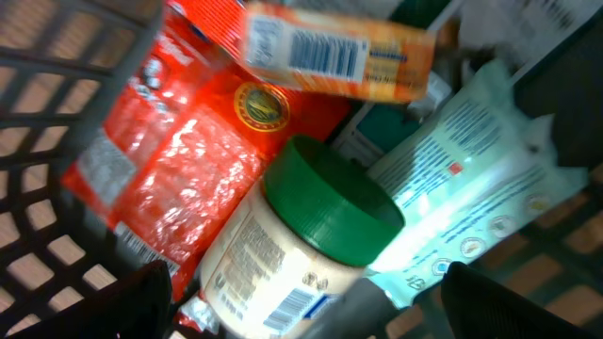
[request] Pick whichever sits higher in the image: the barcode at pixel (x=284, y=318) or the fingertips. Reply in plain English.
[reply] In the image, the fingertips appear higher than the barcode at pixel (x=284, y=318).
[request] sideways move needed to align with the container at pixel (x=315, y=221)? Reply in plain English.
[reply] The left/right gap between the gripper fingers and the container at pixel (x=315, y=221) measures 0.2 in right.
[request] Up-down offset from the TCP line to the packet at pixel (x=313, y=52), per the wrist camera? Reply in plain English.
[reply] Relative to where the jaws point in the wrist view, the packet at pixel (x=313, y=52) is 2.4 in up.
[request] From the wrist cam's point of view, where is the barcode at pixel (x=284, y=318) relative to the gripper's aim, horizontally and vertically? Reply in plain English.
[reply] For the TCP to aim directly at the barcode at pixel (x=284, y=318), the required in-plane correction is 0.3 in left and 1.6 in down.
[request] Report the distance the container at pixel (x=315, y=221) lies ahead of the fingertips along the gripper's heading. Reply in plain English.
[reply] Depth-wise, along the approach, the container at pixel (x=315, y=221) lies in front of the fingers by 1.0 in.
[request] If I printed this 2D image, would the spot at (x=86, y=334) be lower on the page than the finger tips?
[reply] Yes.
